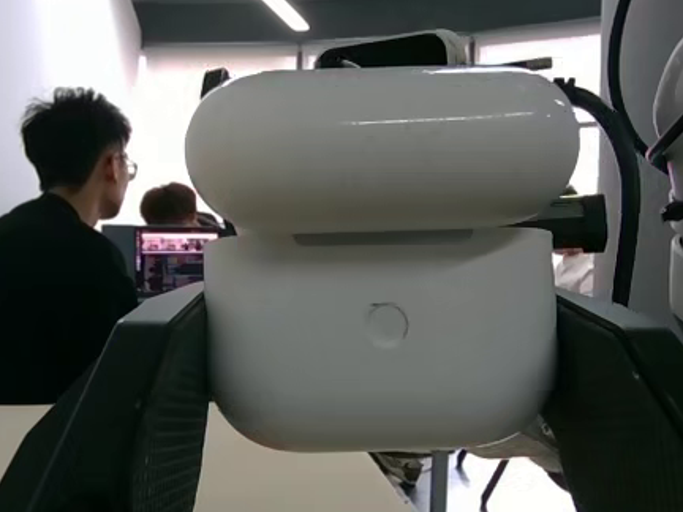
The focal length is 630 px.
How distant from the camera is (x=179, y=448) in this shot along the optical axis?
0.07 metres

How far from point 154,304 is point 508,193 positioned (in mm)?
50

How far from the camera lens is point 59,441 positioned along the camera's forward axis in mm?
63

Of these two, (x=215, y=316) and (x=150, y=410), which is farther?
(x=215, y=316)

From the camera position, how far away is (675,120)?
0.29m

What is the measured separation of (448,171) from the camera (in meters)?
0.08

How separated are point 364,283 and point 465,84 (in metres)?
0.03

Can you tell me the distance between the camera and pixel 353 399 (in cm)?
8.6

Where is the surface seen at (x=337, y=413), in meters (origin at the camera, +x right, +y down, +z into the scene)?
(-0.001, 0.022, 0.086)

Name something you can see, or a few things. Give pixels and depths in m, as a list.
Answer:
- white case (383, 261): 0.088 m

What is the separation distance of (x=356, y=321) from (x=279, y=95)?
0.03 m

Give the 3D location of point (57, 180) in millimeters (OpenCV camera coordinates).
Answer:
(-456, -120, 994)

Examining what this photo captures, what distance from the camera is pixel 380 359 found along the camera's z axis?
0.283 ft

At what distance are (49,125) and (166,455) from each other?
1.05m

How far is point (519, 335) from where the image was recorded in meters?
0.09

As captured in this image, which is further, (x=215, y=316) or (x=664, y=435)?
(x=215, y=316)

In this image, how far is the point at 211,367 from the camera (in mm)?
90

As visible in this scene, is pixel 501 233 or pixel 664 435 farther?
pixel 501 233
